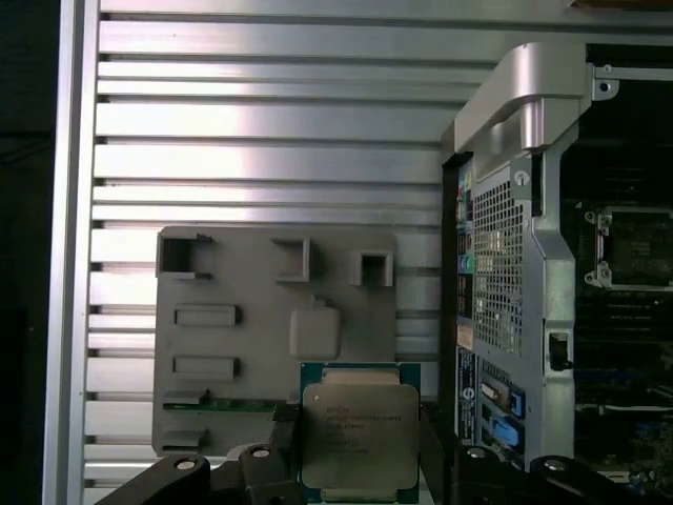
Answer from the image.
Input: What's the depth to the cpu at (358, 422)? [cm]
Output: 15.0
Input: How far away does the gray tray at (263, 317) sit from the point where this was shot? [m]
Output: 0.380
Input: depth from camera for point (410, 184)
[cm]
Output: 39.5
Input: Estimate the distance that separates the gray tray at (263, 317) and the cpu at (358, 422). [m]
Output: 0.241
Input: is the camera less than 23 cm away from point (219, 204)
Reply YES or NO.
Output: NO
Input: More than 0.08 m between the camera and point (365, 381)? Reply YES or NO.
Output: YES
